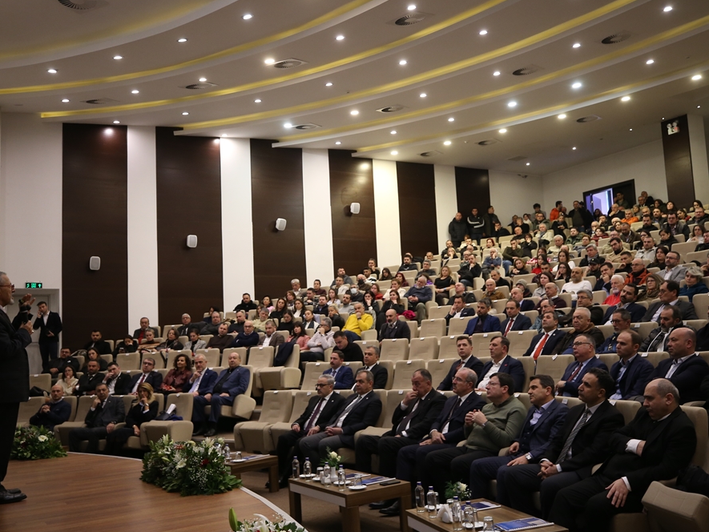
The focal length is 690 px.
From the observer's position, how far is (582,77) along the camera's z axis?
11.0 m

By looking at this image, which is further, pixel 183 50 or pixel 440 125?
pixel 440 125

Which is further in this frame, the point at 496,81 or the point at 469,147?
the point at 469,147

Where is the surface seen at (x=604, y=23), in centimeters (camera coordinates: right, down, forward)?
(334, -324, 922)

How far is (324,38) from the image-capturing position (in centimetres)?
953

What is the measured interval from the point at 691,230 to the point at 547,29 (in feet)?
11.3

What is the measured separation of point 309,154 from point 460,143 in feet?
10.4

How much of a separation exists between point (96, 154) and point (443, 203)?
25.0 feet

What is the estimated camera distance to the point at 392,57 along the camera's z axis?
1020cm

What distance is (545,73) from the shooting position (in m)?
11.1

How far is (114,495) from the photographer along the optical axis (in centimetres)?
392

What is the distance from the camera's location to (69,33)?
9.37 meters

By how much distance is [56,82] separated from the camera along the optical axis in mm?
10646

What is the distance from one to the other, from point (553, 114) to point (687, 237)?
397 cm

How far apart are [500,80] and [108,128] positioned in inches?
275

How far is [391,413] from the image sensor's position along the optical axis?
19.0ft

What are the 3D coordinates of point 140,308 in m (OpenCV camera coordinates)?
(-3.81, 0.76, 12.45)

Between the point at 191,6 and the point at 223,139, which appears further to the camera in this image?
the point at 223,139

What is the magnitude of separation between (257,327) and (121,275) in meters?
3.28

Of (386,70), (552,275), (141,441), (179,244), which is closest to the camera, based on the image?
(141,441)

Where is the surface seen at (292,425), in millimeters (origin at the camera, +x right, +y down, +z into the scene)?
(-548, 1421, 6200)

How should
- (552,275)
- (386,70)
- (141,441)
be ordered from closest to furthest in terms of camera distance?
(141,441)
(552,275)
(386,70)

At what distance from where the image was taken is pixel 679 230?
9.84 m
